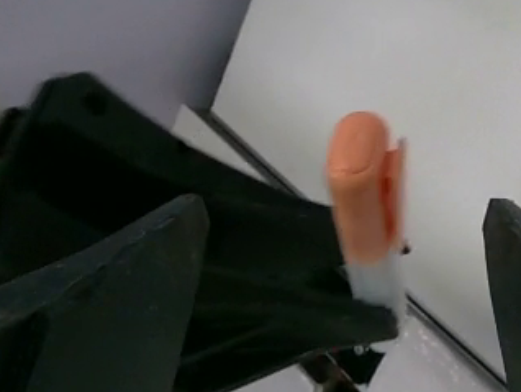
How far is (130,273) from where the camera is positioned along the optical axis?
0.110m

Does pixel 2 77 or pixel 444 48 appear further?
pixel 2 77

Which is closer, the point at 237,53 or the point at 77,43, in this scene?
the point at 77,43

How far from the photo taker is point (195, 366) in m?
0.230

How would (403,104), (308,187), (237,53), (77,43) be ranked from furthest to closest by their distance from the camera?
(237,53), (77,43), (308,187), (403,104)

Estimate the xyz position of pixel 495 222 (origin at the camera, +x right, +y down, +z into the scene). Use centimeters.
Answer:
(4.9, 0.6, 12.9)

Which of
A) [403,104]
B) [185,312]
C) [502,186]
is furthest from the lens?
[403,104]

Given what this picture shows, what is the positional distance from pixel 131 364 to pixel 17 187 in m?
0.100

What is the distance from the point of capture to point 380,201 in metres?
0.164

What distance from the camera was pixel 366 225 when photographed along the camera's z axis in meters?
0.170

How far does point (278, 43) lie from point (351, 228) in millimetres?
526

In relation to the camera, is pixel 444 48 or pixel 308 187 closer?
pixel 444 48

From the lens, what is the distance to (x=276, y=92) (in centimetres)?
67.2

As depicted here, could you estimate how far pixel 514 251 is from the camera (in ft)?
0.365

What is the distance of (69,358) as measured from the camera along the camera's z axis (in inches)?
3.57

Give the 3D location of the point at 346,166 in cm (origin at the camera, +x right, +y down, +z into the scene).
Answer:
(2.1, -0.7, 15.4)

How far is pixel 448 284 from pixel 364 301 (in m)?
0.322

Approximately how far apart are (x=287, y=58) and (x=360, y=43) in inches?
4.06

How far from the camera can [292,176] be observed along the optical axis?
650 millimetres

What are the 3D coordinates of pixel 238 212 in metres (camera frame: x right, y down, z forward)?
(-0.007, 0.005, 0.217)

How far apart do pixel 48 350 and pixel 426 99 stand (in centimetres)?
47.5

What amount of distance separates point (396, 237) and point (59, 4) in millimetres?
561

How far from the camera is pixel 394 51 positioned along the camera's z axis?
546mm
